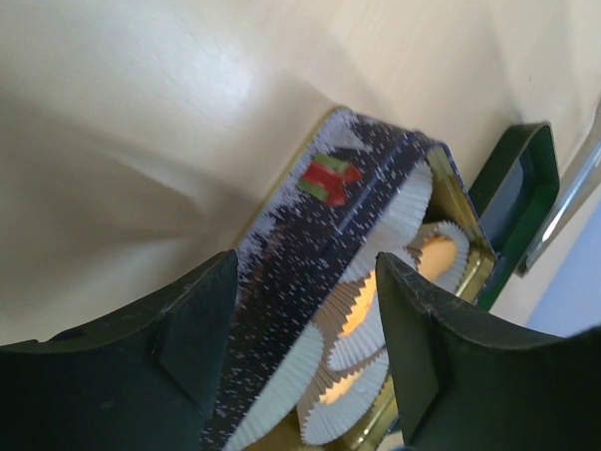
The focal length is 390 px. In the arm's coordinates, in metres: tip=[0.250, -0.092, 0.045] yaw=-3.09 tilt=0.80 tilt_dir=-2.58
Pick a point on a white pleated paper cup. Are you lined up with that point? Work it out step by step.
White pleated paper cup: pixel (280, 395)
Where the gripper would land, going straight down: (293, 250)
Offset right in the picture ≈ -0.014 m
Offset up in the picture ≈ -0.077 m
Picture right, in the arm's axes = (cos(yaw), sin(yaw)) = (cos(-3.09), sin(-3.09)) = (-0.999, -0.052)
Picture up, in the arm's axes = (-sin(yaw), cos(yaw)) = (0.052, -0.999)
Move = offset right × picture right + offset up × picture up = -0.014 × (-0.999, -0.052) + (-0.077) × (0.052, -0.999) = (0.010, 0.078) m
Goal = tip + move = (0.250, -0.092) + (0.010, 0.078) = (0.260, -0.014) m
Distance to move = √(0.010² + 0.078²) = 0.079 m
Lined up (within 0.02 m)? 0.079 ≥ 0.02, so no
